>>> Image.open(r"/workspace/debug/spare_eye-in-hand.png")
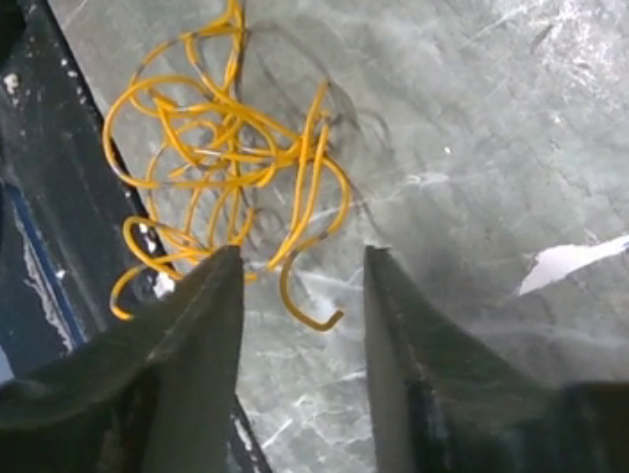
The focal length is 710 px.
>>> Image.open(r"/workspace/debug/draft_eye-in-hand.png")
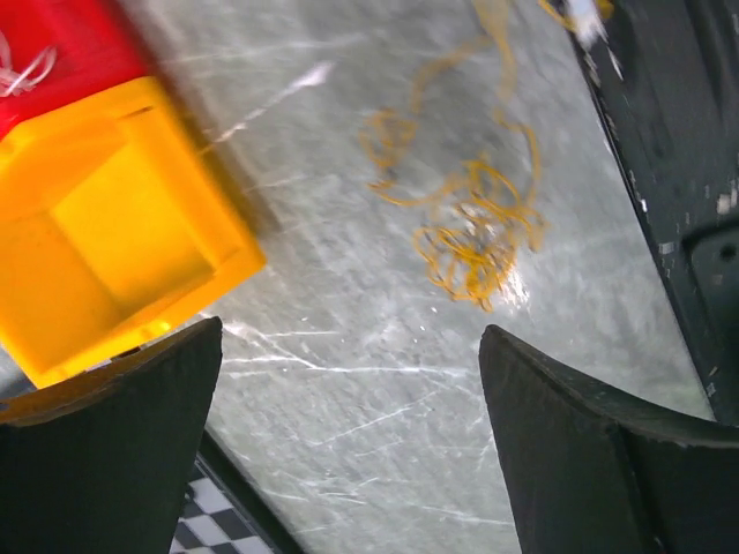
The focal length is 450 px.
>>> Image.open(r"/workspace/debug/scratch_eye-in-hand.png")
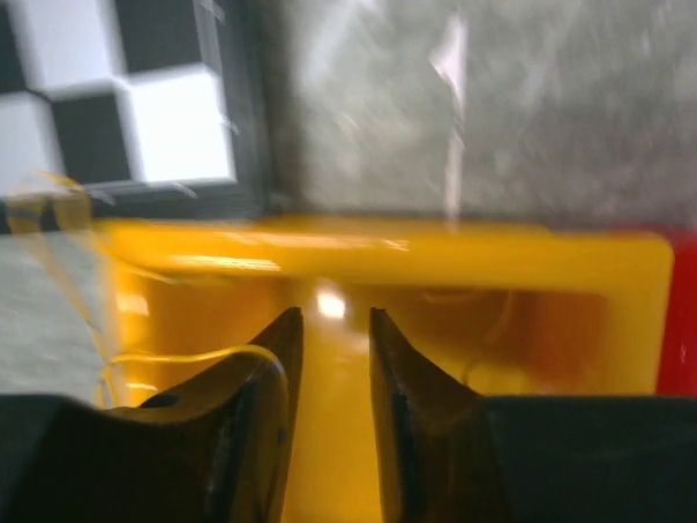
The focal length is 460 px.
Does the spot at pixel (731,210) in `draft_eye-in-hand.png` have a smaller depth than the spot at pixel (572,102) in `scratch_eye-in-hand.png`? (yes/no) No
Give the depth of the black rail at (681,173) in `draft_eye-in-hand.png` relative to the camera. About 20.5 cm
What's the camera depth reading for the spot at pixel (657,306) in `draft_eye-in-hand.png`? About 23.4 cm
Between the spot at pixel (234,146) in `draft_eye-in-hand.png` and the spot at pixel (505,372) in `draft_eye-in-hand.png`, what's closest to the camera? The spot at pixel (505,372) in `draft_eye-in-hand.png`
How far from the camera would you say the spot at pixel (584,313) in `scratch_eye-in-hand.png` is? About 10.0 cm
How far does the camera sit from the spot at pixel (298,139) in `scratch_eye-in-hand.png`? About 16.8 cm
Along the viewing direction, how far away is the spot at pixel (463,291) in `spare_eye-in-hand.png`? About 16.4 cm
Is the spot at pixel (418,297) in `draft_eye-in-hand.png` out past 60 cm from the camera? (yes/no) No
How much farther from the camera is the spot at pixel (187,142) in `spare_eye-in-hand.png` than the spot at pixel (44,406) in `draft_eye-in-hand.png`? 13.3 cm
